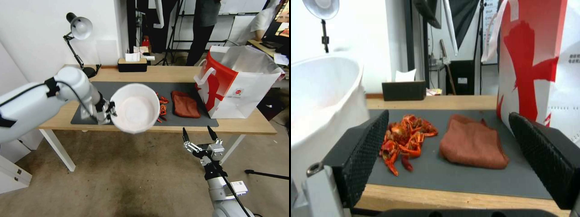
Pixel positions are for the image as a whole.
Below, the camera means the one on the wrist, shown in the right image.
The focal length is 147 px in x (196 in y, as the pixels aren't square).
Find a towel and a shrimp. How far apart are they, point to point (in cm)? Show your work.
Towel: at (471, 142), depth: about 36.0 cm
Shrimp: at (407, 138), depth: about 38.7 cm
Difference across the image: about 16.3 cm
Depth difference = 38.7 - 36.0 = 2.7 cm
Straight-line distance = sqrt(difference across the image^2 + depth difference^2) = sqrt(16.3^2 + 2.7^2) = 16.5 cm
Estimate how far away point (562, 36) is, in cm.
23.0
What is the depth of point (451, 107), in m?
0.677
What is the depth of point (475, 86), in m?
2.840
